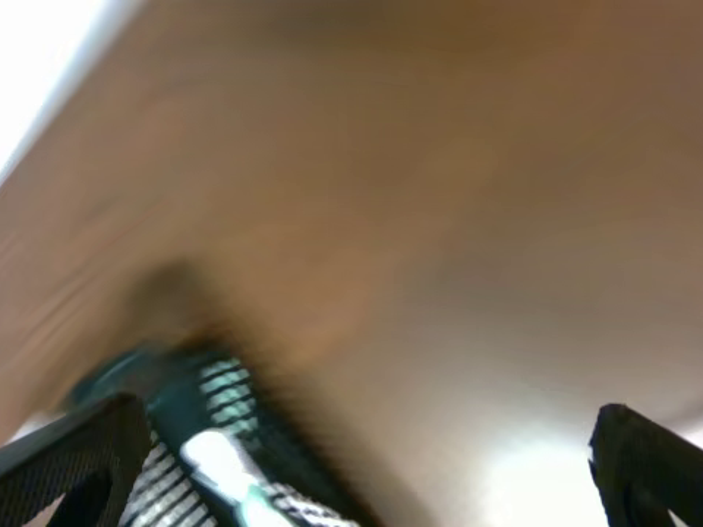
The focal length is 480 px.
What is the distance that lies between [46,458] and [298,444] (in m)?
0.34

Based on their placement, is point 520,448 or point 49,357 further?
point 49,357

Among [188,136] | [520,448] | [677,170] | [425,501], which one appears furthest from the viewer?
[188,136]

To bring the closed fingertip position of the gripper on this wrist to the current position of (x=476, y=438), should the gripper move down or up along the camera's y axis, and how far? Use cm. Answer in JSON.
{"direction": "down", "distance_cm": 9.5}

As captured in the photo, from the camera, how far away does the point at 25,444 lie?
7.0 cm

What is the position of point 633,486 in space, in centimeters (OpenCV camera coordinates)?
(4.9, 3.9, 8.0)

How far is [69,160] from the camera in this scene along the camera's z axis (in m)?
0.44

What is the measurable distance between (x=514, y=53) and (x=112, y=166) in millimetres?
350

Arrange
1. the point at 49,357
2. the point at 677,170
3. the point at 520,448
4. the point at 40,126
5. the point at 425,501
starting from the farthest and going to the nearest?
the point at 49,357 → the point at 40,126 → the point at 425,501 → the point at 520,448 → the point at 677,170

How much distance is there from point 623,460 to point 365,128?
31.2 cm

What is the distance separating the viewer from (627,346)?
31.4 cm

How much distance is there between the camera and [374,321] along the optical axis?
367mm

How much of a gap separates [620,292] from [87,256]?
0.45 m

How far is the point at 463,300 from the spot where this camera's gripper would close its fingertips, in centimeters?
26.3

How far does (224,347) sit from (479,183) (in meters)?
0.25

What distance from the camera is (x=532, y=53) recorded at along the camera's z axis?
321 mm

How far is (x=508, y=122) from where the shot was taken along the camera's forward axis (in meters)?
0.33

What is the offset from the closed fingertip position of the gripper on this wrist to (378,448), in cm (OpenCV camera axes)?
(1.9, 11.1, 27.7)

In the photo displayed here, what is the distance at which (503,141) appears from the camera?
33.0cm

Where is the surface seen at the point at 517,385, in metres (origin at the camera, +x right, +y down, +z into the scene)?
(0.120, 0.088, 0.337)

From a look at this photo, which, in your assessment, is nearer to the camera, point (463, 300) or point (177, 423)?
point (463, 300)

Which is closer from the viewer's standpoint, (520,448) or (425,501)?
(520,448)

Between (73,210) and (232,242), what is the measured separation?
0.553 ft

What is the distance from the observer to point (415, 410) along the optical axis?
361mm

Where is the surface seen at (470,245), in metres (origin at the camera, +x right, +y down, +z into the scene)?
(0.087, -0.013, 0.341)

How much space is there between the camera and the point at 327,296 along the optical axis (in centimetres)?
37.7

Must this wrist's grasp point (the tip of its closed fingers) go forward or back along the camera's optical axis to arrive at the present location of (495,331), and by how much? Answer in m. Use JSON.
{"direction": "forward", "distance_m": 0.245}
